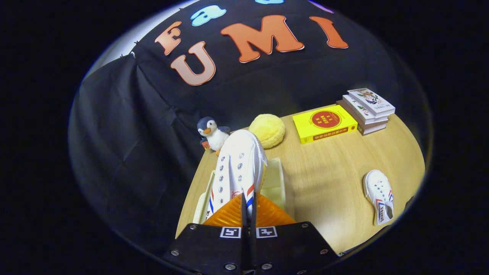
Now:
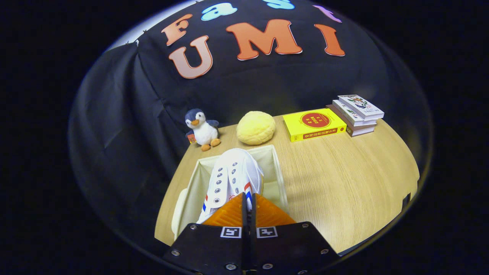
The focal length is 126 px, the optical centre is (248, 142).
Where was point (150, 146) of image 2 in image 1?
[167, 152]
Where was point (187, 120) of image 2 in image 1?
[199, 129]
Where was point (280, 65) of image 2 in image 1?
[283, 63]
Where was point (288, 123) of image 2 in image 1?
[298, 124]
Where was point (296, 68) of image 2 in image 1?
[300, 66]
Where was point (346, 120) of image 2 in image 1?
[357, 117]
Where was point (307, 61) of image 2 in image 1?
[311, 57]
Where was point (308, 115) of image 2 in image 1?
[318, 115]
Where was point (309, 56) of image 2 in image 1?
[312, 52]
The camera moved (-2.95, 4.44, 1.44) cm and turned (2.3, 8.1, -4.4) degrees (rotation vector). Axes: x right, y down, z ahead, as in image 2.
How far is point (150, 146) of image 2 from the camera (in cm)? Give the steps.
In image 1: (167, 152)
Lens distortion: too large to triangulate
Depth by eye ~ 78.4 cm
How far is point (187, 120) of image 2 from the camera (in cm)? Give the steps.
In image 1: (199, 129)
Lens distortion: too large to triangulate
Depth by eye ~ 51.4 cm
